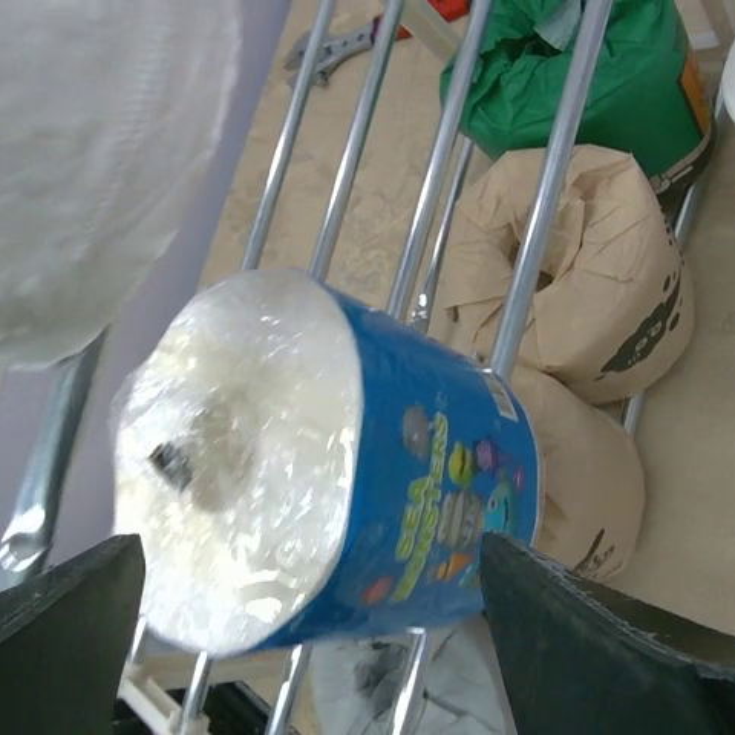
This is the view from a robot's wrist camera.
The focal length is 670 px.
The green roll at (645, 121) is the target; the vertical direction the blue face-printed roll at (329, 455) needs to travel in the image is up.
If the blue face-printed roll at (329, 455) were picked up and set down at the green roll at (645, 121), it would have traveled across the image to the right.
